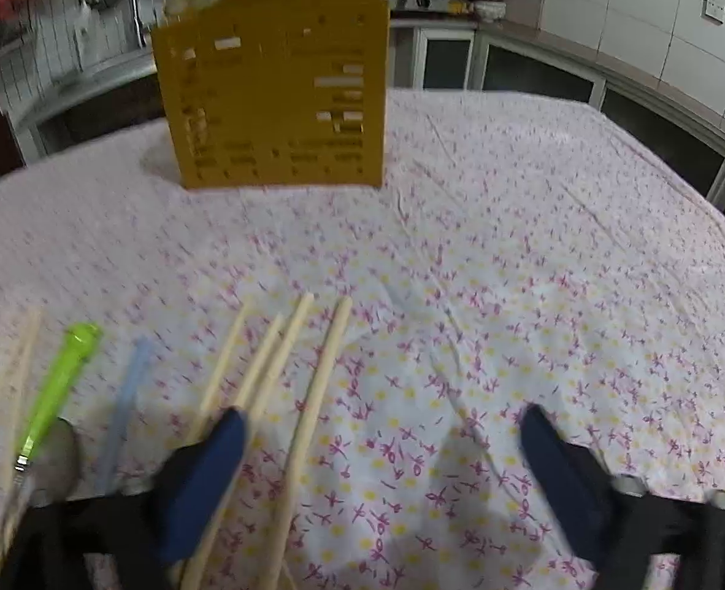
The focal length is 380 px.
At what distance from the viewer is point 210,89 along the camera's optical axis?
0.203m

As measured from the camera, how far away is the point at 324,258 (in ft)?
0.668

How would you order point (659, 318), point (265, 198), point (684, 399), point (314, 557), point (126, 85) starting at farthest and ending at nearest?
point (126, 85) → point (265, 198) → point (659, 318) → point (684, 399) → point (314, 557)

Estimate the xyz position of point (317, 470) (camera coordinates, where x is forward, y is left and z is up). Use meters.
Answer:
(0.128, 0.017, -0.064)

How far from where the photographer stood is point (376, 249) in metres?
0.207

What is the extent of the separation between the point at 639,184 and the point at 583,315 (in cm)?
22.0

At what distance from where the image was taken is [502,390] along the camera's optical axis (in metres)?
0.149

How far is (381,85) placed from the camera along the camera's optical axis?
203mm

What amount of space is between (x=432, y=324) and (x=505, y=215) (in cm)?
10.6

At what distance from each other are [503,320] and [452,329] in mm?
28

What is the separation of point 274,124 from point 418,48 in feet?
3.788

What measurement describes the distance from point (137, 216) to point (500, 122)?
1.128ft

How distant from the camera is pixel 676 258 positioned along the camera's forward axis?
210mm

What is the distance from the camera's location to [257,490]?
12.2 centimetres

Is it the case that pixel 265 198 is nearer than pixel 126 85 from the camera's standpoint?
Yes

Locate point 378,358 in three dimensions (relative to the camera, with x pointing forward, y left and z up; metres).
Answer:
(0.161, -0.007, -0.027)

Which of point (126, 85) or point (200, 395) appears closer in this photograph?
point (200, 395)

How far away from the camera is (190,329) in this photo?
0.170 metres

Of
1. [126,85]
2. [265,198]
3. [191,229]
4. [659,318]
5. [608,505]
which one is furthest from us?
[126,85]

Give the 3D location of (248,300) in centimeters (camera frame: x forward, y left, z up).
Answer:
(18.3, 5.7, -0.3)

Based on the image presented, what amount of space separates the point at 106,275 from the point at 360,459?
0.608 ft

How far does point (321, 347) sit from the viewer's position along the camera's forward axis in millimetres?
165

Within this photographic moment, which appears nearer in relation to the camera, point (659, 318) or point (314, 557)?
point (314, 557)
